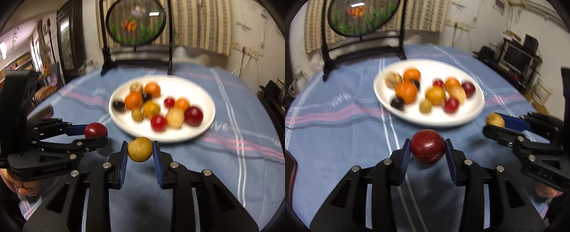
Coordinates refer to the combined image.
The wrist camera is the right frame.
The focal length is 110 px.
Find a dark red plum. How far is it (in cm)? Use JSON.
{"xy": [427, 146], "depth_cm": 10.0}
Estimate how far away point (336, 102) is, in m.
0.193
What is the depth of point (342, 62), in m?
0.314
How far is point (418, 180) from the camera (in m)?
0.126
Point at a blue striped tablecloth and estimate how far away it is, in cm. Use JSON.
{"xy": [338, 124], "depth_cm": 15.9}
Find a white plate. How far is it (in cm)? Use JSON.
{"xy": [470, 114], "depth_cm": 18.0}
